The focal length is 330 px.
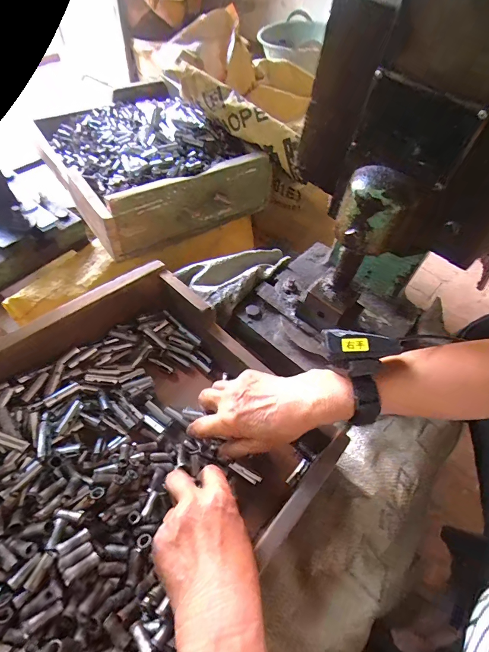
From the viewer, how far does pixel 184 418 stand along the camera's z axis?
405 millimetres

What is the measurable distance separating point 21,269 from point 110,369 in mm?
278

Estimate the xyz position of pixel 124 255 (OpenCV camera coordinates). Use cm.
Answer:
(-20.8, -12.3, 57.9)

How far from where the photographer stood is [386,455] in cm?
41.5

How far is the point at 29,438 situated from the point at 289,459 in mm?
285

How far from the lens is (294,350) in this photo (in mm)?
458

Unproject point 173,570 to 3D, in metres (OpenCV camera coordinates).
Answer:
(-0.054, 0.184, 0.253)

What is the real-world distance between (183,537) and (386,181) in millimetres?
340

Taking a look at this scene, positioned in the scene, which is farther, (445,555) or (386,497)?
(445,555)

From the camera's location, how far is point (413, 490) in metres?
0.40

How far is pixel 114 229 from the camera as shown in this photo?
532mm

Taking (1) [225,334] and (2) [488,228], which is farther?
(1) [225,334]

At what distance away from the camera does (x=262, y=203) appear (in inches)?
26.97

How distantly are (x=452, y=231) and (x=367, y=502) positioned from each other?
0.30m

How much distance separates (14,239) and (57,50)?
1.80 m

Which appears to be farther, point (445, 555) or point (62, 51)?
point (62, 51)

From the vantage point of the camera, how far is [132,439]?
14.85 inches

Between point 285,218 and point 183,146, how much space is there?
10.32 inches

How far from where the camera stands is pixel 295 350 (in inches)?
18.01

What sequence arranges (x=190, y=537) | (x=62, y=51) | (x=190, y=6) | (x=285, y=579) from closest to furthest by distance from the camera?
1. (x=190, y=537)
2. (x=285, y=579)
3. (x=190, y=6)
4. (x=62, y=51)

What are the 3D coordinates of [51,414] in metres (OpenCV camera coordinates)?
(-0.205, 0.094, 0.357)

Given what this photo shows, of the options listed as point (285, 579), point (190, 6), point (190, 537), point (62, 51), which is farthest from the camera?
point (62, 51)

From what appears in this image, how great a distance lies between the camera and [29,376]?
1.227 ft
